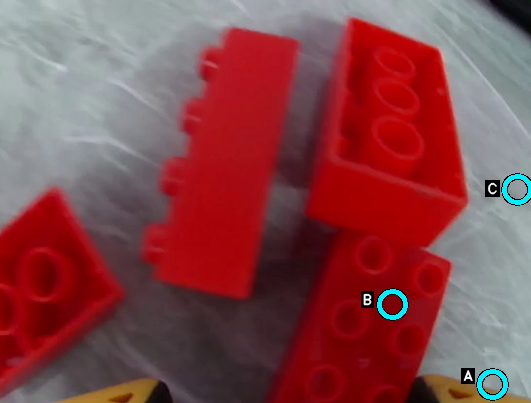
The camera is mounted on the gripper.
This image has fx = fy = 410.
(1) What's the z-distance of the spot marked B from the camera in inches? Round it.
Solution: 4
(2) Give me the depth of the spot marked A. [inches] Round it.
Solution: 4
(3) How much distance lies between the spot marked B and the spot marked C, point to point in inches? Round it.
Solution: 3
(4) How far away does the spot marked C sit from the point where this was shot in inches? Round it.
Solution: 5
